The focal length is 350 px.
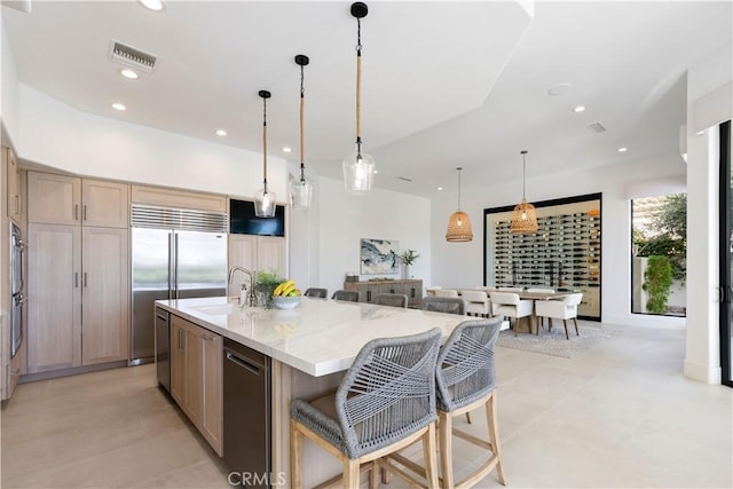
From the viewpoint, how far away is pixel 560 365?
4.02m

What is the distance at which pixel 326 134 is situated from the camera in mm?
4238

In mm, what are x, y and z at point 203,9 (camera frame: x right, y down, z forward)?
(-1021, -1468, 2172)

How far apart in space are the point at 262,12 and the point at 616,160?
704 cm

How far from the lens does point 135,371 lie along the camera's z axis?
13.0ft

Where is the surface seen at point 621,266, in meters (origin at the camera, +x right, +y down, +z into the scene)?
(4.94, 0.42, 6.74)

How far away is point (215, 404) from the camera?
209 cm

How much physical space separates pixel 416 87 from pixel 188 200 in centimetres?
334

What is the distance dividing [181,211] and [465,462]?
4294 mm

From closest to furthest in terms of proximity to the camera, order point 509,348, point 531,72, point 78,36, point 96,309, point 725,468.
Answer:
point 725,468, point 78,36, point 531,72, point 96,309, point 509,348

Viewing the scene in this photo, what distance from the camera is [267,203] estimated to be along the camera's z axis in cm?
336

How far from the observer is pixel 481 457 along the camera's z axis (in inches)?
86.1

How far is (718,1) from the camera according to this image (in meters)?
2.52

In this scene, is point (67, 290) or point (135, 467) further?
point (67, 290)

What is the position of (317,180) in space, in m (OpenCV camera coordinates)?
(-1.03, -1.36, 7.34)

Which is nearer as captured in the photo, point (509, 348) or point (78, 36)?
point (78, 36)

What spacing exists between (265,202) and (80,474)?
90.8 inches

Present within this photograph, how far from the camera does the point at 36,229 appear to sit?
3621 millimetres

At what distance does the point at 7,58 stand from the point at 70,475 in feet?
9.88

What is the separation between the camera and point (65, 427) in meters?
2.60

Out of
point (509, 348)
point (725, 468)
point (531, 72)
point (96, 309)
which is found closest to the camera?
point (725, 468)

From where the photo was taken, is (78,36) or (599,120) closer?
(78,36)

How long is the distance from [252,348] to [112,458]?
143cm
